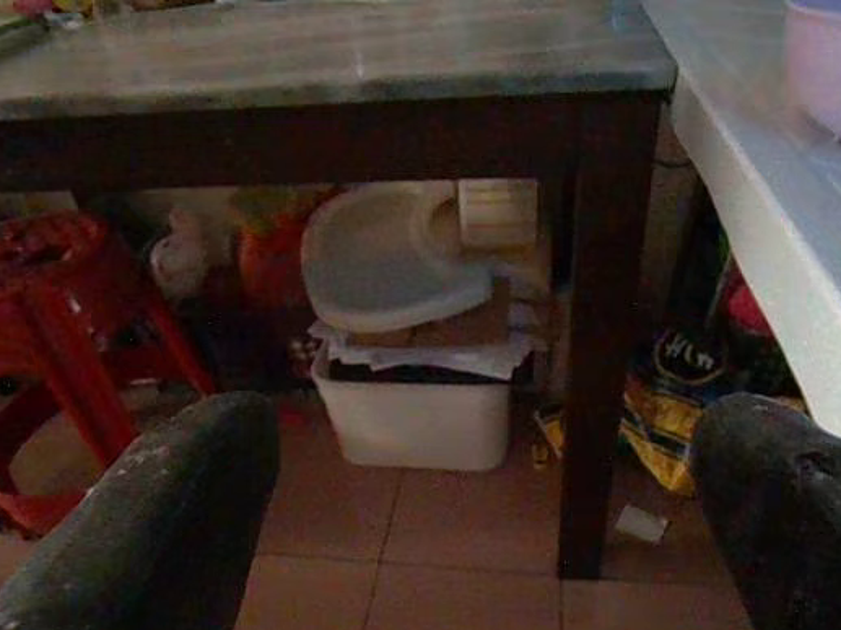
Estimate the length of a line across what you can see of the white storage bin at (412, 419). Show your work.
True size ≈ 29.5 cm
Edges: (325, 402), (508, 439)
Apparent size = √((508 − 325)² + (439 − 402)²) = 187 px
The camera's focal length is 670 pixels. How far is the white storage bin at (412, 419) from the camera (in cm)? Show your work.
Depth = focal length × true size / apparent size = 670 × 29.5 / 187 = 105.7 cm
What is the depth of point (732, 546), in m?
0.09
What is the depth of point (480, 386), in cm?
97.1
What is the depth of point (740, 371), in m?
0.94
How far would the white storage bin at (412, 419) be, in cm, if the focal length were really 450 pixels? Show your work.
Depth = focal length × true size / apparent size = 450 × 29.5 / 187 = 71.0 cm
